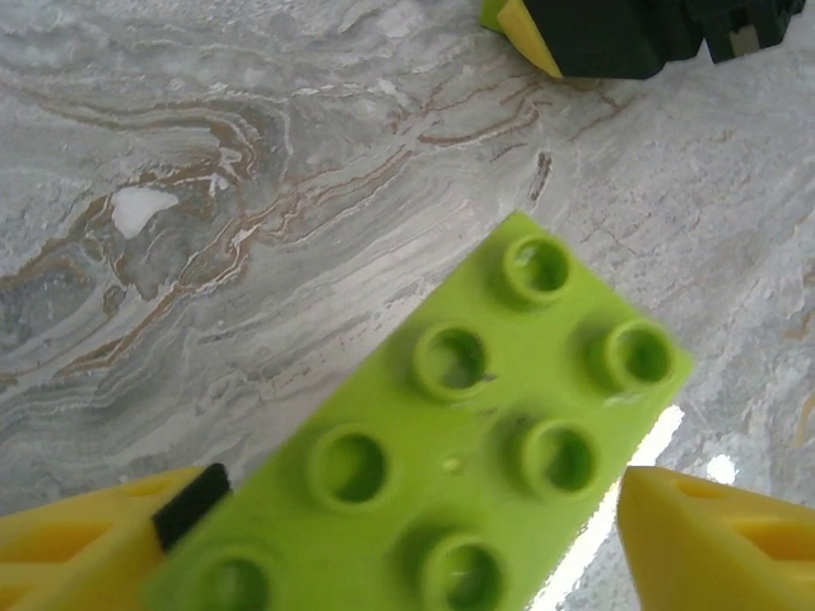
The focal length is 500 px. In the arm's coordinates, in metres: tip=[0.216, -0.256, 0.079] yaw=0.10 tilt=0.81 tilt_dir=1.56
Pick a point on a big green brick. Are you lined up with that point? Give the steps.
Big green brick: at (471, 458)
Where the gripper would land if lowered straight down: (420, 494)
Offset right in the picture ≈ 0.000 m
Offset up in the picture ≈ 0.004 m
Picture right, in the arm's axes = (cos(yaw), sin(yaw)) = (cos(0.10), sin(0.10)) = (0.995, 0.100)
Picture up, in the arm's axes = (-sin(yaw), cos(yaw)) = (-0.100, 0.995)
Move = offset right × picture right + offset up × picture up = 0.000 × (0.995, 0.100) + 0.004 × (-0.100, 0.995) = (0.000, 0.004) m
Goal = tip + move = (0.216, -0.256) + (0.000, 0.004) = (0.216, -0.252) m
Distance to move = √(0.000² + 0.004²) = 0.004 m
Lined up (within 0.02 m)? 0.004 < 0.02, so yes
